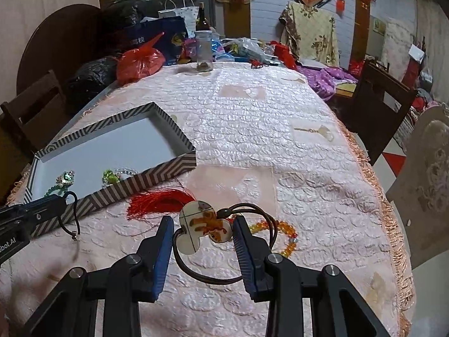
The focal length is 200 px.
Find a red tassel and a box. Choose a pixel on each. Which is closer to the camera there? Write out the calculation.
Red tassel: at (161, 199), depth ≈ 27.7 cm
Box: at (140, 138), depth ≈ 39.9 cm
Compare the depths: 27.7 < 39.9
Answer: red tassel
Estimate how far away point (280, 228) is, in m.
0.24
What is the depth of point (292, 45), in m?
2.10
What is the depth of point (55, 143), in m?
0.37
